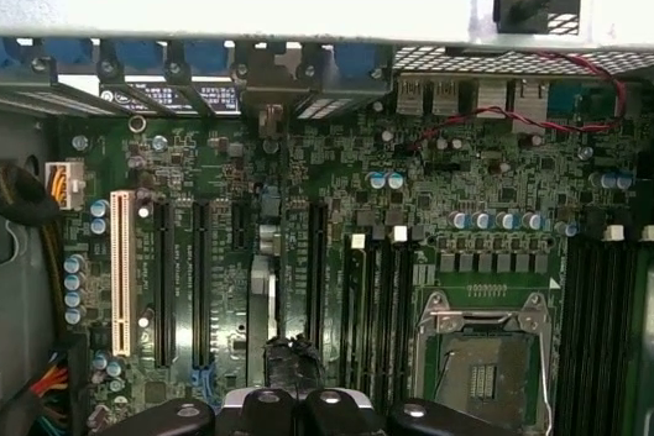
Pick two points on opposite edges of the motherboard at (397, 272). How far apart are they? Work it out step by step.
True size: about 29.8 cm
Opposite edges: (66, 279), (617, 268)
Apparent size = sqrt((617 - 66)^2 + (279 - 268)^2) = 551 px
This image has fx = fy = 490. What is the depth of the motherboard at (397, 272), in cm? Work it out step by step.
Distance from the camera = focal length * true size / apparent size = 490 * 29.8 / 551 = 26.5 cm
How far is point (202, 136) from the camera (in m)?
0.26
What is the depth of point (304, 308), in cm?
26.4
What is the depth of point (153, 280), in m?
0.26
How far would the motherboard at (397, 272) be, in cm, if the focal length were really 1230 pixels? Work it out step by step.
Distance from the camera = focal length * true size / apparent size = 1230 * 29.8 / 551 = 66.5 cm
